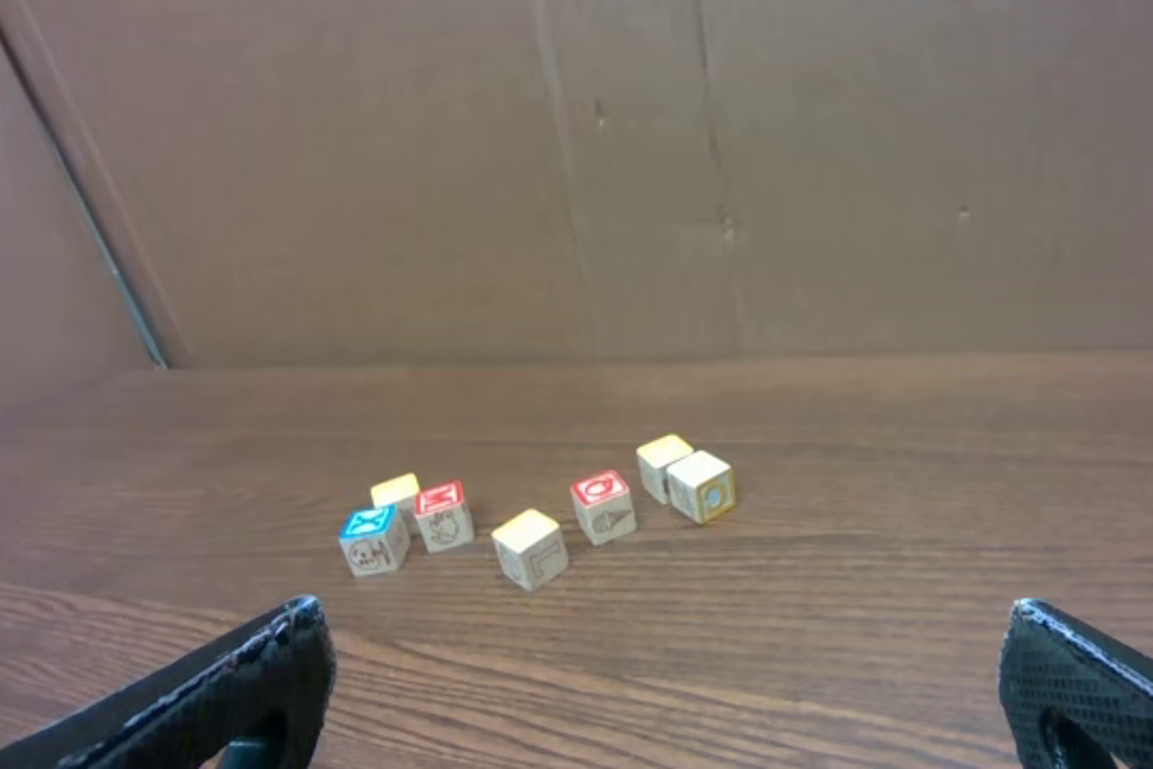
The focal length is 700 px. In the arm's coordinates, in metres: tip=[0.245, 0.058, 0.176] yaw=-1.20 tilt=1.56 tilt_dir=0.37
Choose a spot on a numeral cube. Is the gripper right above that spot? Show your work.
Numeral cube: pixel (376, 537)
Going straight down, the gripper lands: below the image
Offset right in the image ≈ -0.204 m
Offset up in the image ≈ 0.269 m
Image right, in the arm's axes = (cos(yaw), sin(yaw)) = (cos(-1.20), sin(-1.20)) = (0.362, -0.932)
Image up, in the arm's axes = (-sin(yaw), cos(yaw)) = (0.932, 0.362)
Move = offset right × image right + offset up × image up = -0.204 × (0.362, -0.932) + 0.269 × (0.932, 0.362) = (0.177, 0.288) m
Goal = tip + move = (0.245, 0.058) + (0.177, 0.288) = (0.422, 0.346) m
Distance to move = √(0.177² + 0.288²) = 0.338 m
Lined up (within 0.02 m)? 0.338 ≥ 0.02, so no
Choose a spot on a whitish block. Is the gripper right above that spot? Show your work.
Whitish block: pixel (660, 451)
Going straight down, the gripper lands: below the image
Offset right in the image ≈ -0.028 m
Offset up in the image ≈ 0.320 m
Image right, in the arm's axes = (cos(yaw), sin(yaw)) = (cos(-1.20), sin(-1.20)) = (0.362, -0.932)
Image up, in the arm's axes = (-sin(yaw), cos(yaw)) = (0.932, 0.362)
Move = offset right × image right + offset up × image up = -0.028 × (0.362, -0.932) + 0.320 × (0.932, 0.362) = (0.288, 0.142) m
Goal = tip + move = (0.245, 0.058) + (0.288, 0.142) = (0.533, 0.200) m
Distance to move = √(0.288² + 0.142²) = 0.321 m
Lined up (within 0.02 m)? 0.321 ≥ 0.02, so no
